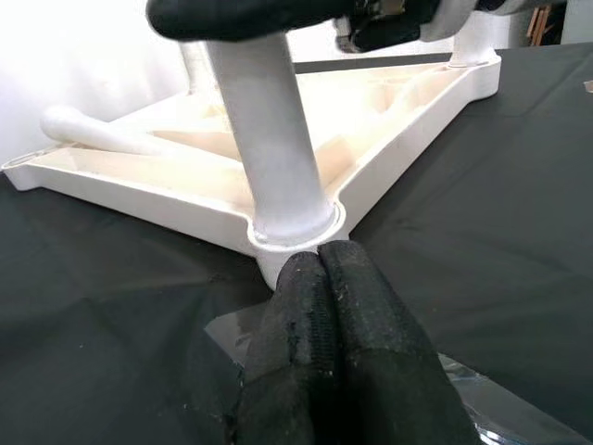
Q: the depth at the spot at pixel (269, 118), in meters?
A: 0.162 meters or so.
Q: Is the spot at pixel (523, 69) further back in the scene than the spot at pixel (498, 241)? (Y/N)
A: Y
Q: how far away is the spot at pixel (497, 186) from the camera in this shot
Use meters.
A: It's about 0.244 meters away.
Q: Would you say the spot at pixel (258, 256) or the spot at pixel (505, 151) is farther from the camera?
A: The spot at pixel (505, 151), I'd say.
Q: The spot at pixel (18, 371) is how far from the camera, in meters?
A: It's about 0.198 meters away.
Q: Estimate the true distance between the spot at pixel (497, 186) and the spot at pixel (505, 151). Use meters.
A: ~0.056 meters
